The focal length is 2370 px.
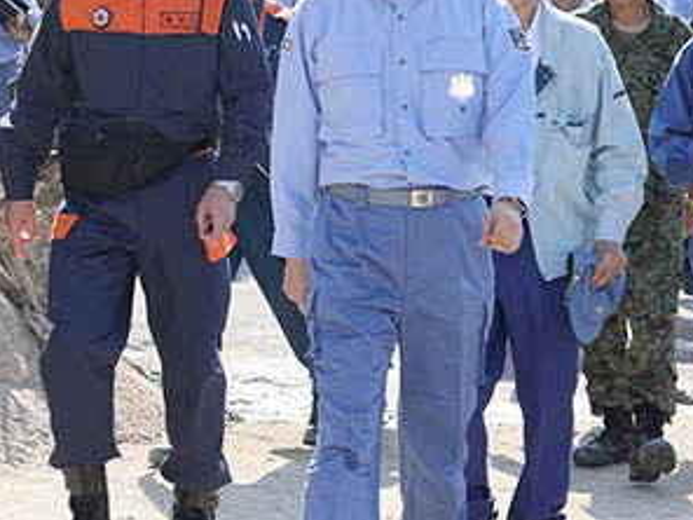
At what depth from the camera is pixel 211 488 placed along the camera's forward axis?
6852 millimetres

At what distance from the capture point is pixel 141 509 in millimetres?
7765

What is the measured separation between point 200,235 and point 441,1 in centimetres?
125

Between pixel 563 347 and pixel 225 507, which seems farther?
pixel 225 507

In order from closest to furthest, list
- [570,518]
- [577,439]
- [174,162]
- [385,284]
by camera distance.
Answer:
[385,284] → [174,162] → [570,518] → [577,439]

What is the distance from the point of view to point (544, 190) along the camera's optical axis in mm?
6733

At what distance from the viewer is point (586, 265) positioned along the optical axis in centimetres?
662

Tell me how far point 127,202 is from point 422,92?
4.32ft

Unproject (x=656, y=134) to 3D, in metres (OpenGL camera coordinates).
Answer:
(0.87, 0.35, -6.78)

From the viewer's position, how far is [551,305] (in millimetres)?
6663

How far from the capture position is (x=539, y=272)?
6.65 metres

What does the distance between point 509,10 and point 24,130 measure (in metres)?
1.63

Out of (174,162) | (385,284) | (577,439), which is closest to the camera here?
(385,284)

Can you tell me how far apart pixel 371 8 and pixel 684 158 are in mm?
1350

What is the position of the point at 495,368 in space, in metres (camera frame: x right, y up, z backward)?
(0.42, -0.31, -6.72)

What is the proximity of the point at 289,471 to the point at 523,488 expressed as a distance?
2.06 meters

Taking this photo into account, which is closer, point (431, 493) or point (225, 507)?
point (431, 493)

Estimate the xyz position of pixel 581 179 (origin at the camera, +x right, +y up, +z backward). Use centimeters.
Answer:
(66, 23, -676)

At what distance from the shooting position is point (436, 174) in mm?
5550

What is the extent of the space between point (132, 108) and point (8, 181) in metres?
0.48

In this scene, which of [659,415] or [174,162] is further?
[659,415]

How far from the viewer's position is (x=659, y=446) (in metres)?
8.36

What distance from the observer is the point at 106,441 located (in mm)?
6780
